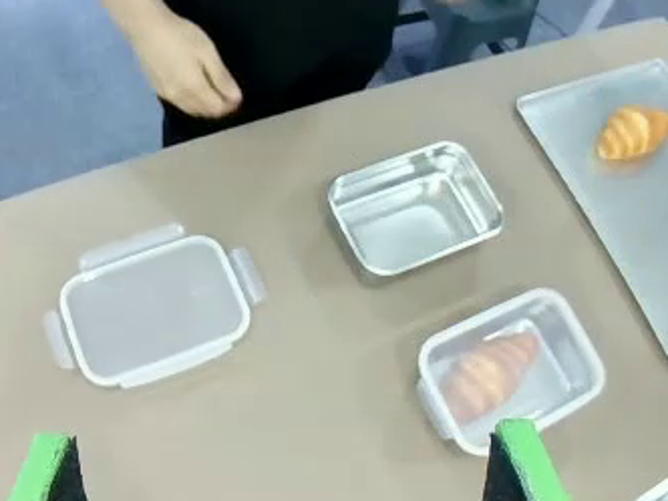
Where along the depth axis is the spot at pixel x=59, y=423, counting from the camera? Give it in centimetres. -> 69 centimetres
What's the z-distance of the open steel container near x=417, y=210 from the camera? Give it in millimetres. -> 867 millimetres
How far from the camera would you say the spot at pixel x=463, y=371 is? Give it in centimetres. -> 78 centimetres
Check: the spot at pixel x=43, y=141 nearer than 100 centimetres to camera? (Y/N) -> N
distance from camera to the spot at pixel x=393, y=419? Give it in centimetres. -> 75 centimetres
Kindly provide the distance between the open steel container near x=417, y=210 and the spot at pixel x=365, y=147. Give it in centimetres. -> 10 centimetres
